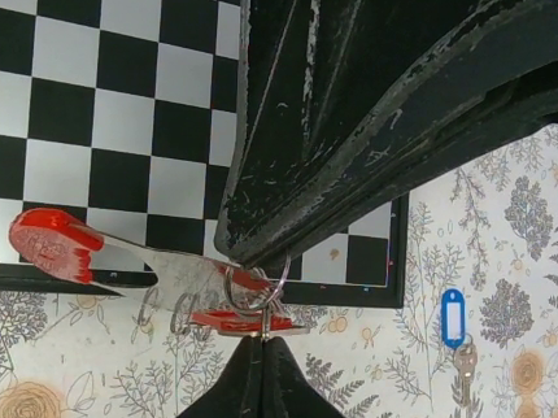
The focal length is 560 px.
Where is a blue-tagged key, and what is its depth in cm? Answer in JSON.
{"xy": [450, 317], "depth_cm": 46.3}
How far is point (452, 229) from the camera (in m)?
0.466
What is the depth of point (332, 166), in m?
0.120
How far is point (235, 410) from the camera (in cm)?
9.3
